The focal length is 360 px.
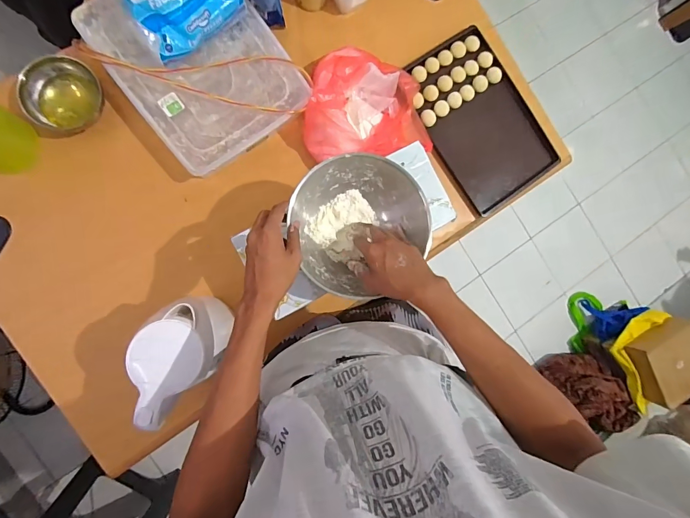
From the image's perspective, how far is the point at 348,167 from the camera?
577 millimetres

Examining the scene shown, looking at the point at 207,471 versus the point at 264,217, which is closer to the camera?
the point at 207,471

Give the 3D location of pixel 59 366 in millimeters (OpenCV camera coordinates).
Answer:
(-514, 194, 654)

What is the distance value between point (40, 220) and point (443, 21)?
36.41 inches

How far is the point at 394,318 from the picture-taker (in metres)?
0.651

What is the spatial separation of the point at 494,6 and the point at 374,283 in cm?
190.1

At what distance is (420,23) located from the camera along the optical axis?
0.820 metres

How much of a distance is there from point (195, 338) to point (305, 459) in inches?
10.89

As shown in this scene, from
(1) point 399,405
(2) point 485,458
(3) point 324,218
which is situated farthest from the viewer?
(3) point 324,218

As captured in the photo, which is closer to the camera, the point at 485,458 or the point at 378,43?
the point at 485,458

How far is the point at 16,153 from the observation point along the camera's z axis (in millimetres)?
597

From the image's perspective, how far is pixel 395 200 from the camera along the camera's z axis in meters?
0.611

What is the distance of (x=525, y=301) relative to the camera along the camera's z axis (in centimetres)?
164.0

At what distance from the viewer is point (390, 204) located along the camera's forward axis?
617 mm

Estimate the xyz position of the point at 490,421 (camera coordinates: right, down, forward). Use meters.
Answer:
(0.167, 0.186, 0.416)

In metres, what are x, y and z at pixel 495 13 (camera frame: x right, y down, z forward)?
(0.745, -1.214, 1.797)

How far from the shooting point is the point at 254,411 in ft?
1.381

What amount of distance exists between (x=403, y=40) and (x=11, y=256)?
89.3 centimetres

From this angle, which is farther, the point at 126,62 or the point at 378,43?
the point at 378,43

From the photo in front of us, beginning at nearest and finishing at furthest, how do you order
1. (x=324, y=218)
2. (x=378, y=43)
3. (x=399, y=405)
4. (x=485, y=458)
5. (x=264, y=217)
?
(x=485, y=458), (x=399, y=405), (x=264, y=217), (x=324, y=218), (x=378, y=43)

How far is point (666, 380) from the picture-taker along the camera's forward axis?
1.449 meters

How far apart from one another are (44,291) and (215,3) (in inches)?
23.35
